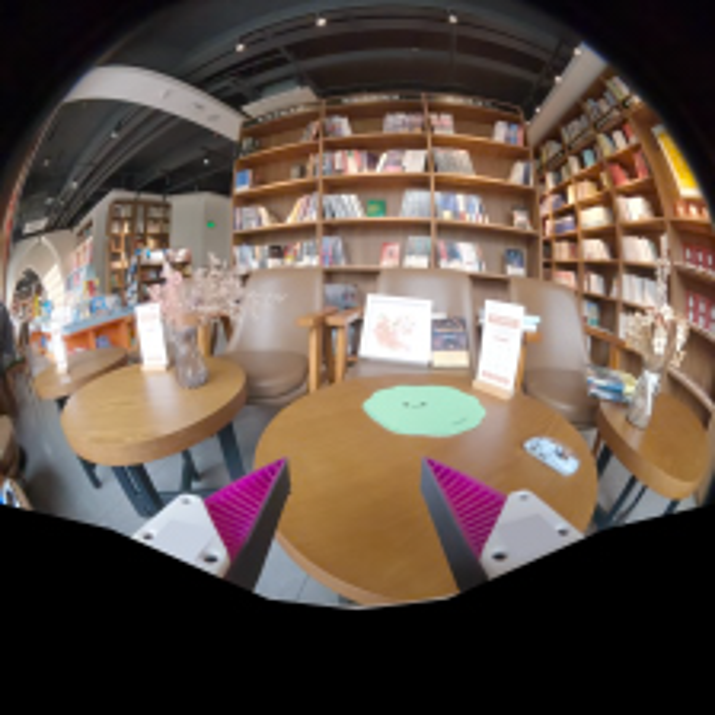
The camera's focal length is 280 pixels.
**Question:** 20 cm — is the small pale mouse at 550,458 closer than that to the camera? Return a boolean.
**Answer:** false

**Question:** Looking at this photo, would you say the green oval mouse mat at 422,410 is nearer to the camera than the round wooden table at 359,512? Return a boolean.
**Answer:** false

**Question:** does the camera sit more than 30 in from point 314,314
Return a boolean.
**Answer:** true

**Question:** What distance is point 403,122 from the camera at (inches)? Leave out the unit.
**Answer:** 62.8

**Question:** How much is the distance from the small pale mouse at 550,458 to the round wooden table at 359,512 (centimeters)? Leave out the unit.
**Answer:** 31.4

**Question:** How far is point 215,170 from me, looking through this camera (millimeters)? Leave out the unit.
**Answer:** 3693

